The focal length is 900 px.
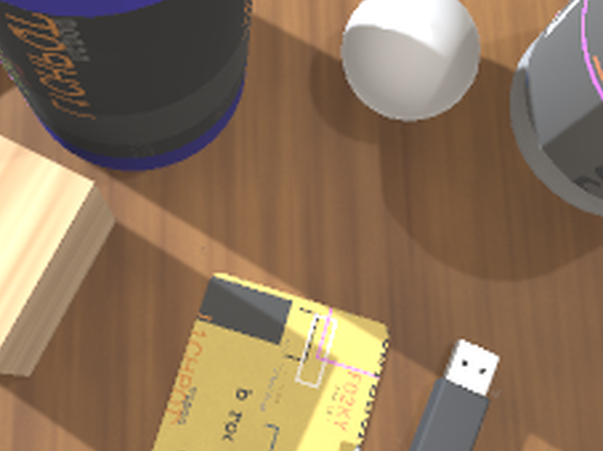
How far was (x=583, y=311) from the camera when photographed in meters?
0.27

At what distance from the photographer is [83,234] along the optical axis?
0.23 metres

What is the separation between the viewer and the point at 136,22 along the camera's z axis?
0.16m

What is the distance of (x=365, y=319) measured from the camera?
0.26 m

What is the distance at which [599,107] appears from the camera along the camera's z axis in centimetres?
22.3

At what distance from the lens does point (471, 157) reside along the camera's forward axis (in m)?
0.28

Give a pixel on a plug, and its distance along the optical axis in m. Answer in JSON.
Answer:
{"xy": [444, 441], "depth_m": 0.249}

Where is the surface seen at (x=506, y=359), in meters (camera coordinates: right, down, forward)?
(0.059, 0.038, 0.265)

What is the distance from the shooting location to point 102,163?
259mm

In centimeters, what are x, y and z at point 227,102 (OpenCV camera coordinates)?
(-2.0, -3.4, 24.7)

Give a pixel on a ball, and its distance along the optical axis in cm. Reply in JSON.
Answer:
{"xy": [410, 51], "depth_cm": 23.9}

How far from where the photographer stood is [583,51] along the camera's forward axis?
22.2cm
